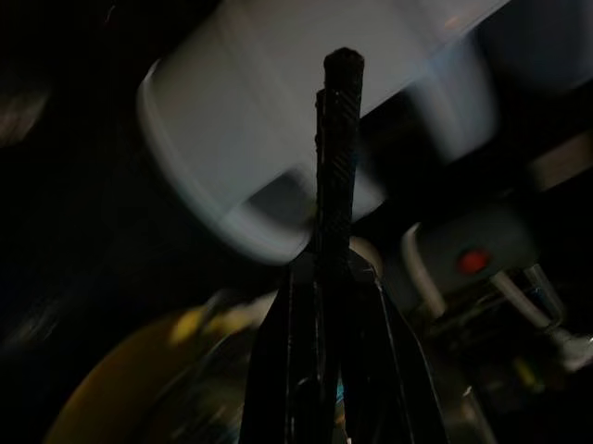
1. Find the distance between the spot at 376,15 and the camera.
~23.4cm
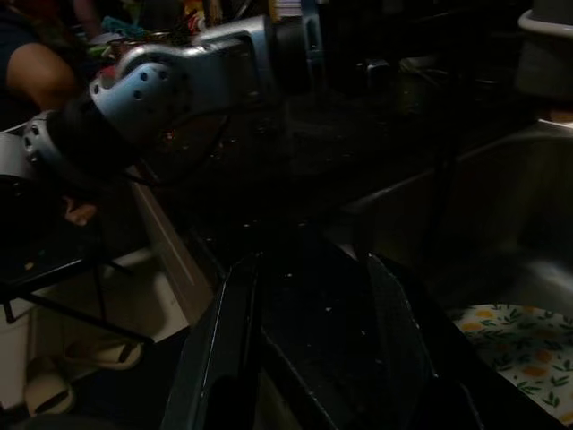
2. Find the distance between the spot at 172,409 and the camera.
~6.3cm
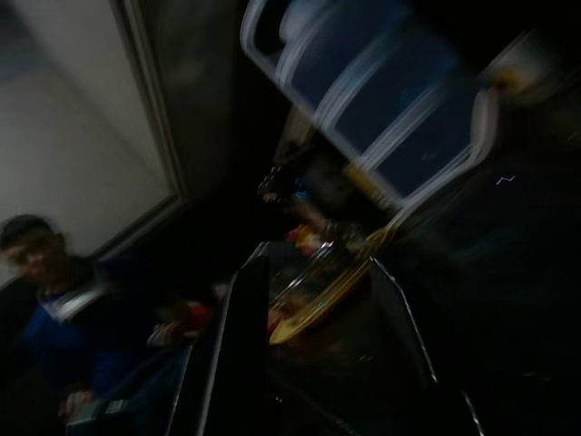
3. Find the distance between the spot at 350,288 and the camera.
~41.4cm
